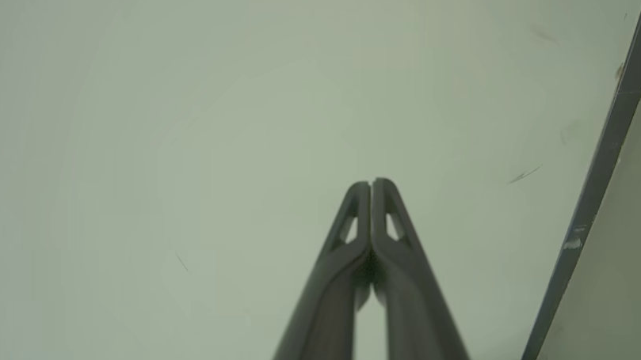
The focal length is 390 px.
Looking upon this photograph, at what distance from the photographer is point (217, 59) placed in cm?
45.1

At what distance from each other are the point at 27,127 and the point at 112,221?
15.2cm

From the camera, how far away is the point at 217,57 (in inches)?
17.71

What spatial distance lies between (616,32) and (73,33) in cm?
66.2

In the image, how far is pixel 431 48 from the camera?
47.6 centimetres

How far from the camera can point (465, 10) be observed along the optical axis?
460 millimetres

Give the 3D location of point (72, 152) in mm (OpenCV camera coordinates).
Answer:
(-291, -33, 483)

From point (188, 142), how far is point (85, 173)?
13.5cm

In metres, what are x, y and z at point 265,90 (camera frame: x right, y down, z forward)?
(-0.064, -0.106, 0.471)

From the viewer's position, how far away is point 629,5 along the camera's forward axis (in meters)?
0.474

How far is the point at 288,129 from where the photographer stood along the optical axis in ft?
1.634

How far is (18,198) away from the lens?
0.514m

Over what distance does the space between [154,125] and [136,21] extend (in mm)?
115

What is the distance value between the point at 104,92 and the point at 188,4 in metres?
0.138

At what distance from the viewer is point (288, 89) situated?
473mm

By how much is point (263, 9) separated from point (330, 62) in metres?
0.094

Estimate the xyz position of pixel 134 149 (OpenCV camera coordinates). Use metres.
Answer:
(-0.221, -0.037, 0.488)

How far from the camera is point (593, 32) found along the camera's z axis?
48.5 centimetres
